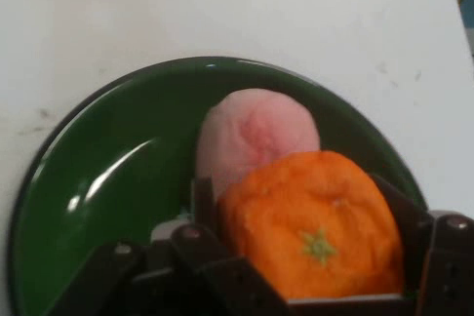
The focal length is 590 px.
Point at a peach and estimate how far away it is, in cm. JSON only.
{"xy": [256, 136], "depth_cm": 29.7}
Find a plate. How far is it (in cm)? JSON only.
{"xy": [112, 175], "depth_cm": 34.4}
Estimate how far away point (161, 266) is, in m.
0.133
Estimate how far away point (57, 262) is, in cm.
31.2
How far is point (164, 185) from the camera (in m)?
0.346
